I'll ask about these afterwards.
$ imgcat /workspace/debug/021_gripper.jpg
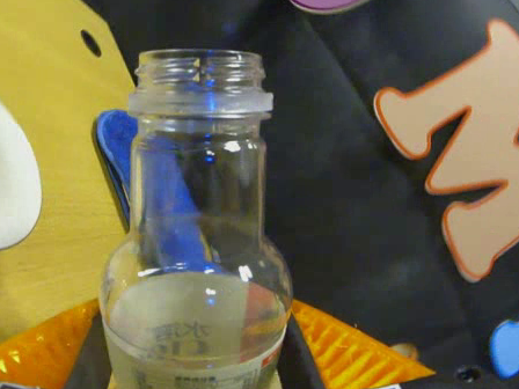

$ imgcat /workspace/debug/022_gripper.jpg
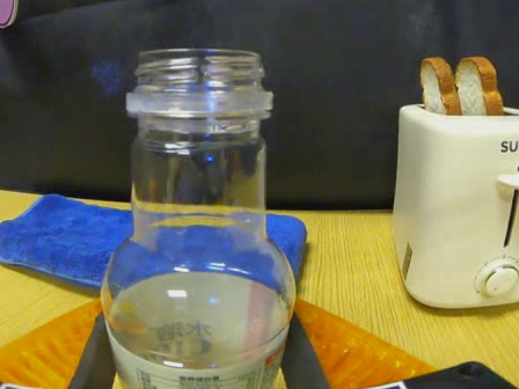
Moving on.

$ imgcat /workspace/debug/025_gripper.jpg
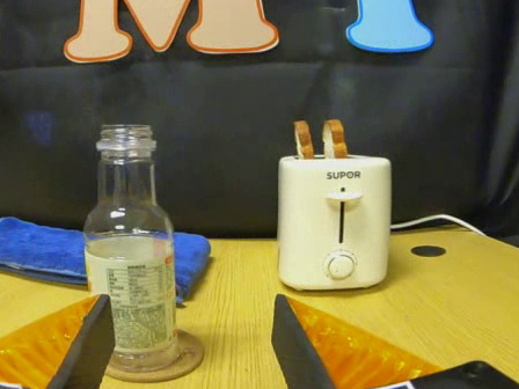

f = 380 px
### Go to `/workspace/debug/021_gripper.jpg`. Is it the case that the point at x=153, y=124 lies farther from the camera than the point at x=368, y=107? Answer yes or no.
No.

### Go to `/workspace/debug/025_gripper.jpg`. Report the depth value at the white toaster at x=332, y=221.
Roughly 15.1 in.

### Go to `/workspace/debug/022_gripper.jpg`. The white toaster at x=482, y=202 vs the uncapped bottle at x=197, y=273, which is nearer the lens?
The uncapped bottle.

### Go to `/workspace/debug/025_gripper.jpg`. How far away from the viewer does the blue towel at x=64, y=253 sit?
Roughly 15.5 in.

